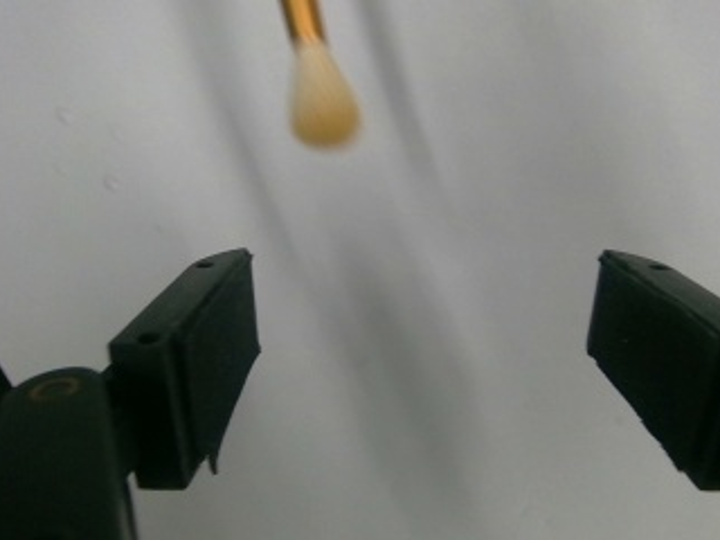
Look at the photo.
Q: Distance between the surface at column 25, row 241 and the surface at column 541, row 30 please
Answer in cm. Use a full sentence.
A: distance from the surface at column 25, row 241 to the surface at column 541, row 30 is roughly 16.7cm
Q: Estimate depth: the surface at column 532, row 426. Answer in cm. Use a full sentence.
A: The camera's distance to the surface at column 532, row 426 comes out to 16.3cm.
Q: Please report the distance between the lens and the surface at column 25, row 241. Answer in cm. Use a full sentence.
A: In this image, the depth of the surface at column 25, row 241 is roughly 15.2cm.
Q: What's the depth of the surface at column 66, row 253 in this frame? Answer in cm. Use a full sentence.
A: Seen from the camera, the surface at column 66, row 253 lies at a depth of 15.2cm.
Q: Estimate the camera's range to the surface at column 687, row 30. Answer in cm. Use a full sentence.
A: The surface at column 687, row 30 lies at roughly 14.4cm from the camera.
